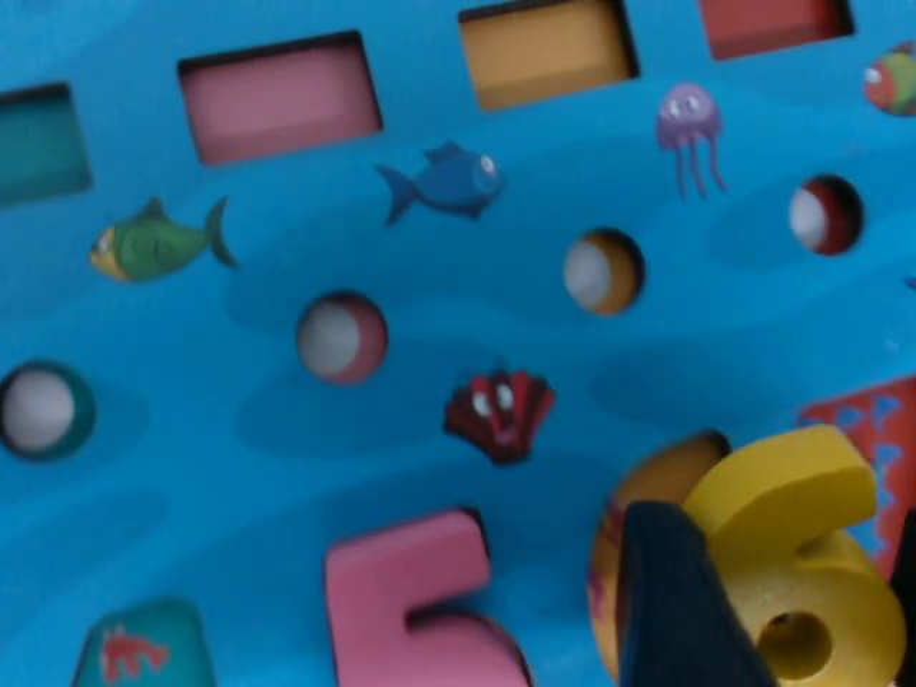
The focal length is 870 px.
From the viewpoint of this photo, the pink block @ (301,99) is 13 cm away.
